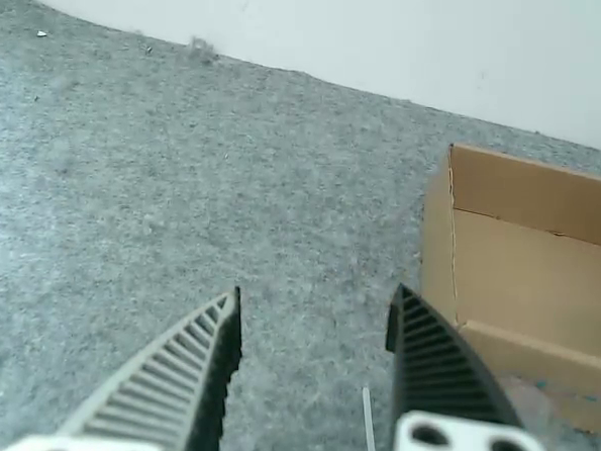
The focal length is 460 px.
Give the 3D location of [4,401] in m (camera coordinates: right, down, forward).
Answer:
(-0.158, 0.094, 0.240)

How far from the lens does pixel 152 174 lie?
0.375m

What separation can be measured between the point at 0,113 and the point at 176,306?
0.263m

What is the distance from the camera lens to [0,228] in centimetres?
31.8

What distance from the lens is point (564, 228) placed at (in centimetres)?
40.4

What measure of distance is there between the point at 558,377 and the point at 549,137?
1.194ft

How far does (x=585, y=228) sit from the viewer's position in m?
0.399

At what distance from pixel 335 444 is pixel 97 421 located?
20.4 centimetres

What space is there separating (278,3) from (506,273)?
0.384 m

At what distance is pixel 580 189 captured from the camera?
1.237ft

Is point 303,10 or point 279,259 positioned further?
point 303,10

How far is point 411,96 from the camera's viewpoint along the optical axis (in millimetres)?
551

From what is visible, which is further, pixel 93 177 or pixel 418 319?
pixel 93 177

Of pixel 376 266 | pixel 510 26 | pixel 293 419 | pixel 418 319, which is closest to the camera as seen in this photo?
pixel 418 319

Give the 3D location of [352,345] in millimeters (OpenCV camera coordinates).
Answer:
(34, 78, 297)

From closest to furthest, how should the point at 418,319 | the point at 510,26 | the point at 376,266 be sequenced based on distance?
the point at 418,319 < the point at 376,266 < the point at 510,26

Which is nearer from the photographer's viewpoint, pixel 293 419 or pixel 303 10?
pixel 293 419

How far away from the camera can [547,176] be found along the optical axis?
37.6 centimetres

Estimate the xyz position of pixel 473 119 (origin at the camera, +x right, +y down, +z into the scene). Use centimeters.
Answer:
(19.4, -11.9, 51.8)

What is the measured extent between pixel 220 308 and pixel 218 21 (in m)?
0.510

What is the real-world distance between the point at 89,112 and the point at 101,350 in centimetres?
24.5

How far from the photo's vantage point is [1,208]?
33.0 centimetres

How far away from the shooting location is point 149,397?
86 millimetres
